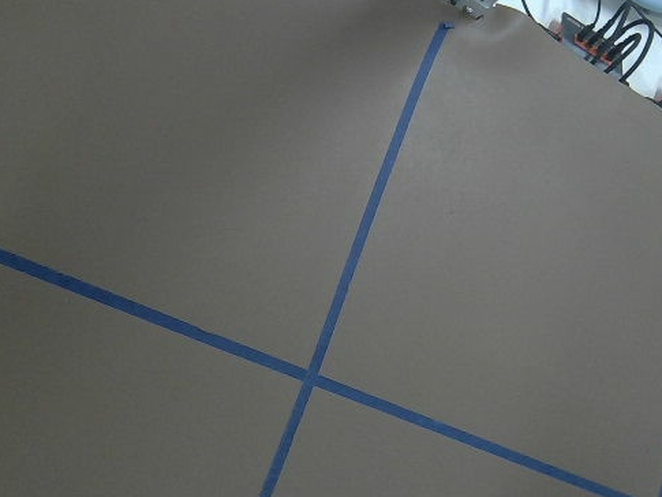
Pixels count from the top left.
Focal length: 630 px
(1) Checking: how far is the point at x=187, y=387 from my camera right now? Answer in cm. Leave out the unit.
Solution: 49
(2) Find the distance between the point at x=288, y=281 and the camera. Answer in cm. Leave out the unit.
Solution: 53
(3) How far into the scene is the point at x=595, y=473, counting from the camera? Answer in cm. Leave out the unit.
Solution: 61
(4) Please estimate how far the point at x=595, y=473 lies from the point at x=288, y=281. Answer in cm. Leave out the unit.
Solution: 36
(5) Guess how far the point at x=139, y=183 is from the lens. Answer in cm. Leave out the unit.
Solution: 50
(6) What's the camera's distance to the point at x=171, y=437? Answer in cm. Leave out the unit.
Solution: 49
(7) If I drew a straight line from the point at x=187, y=387 to the point at x=171, y=437, how long would it be? Answer in cm. Leave out the unit.
Solution: 4
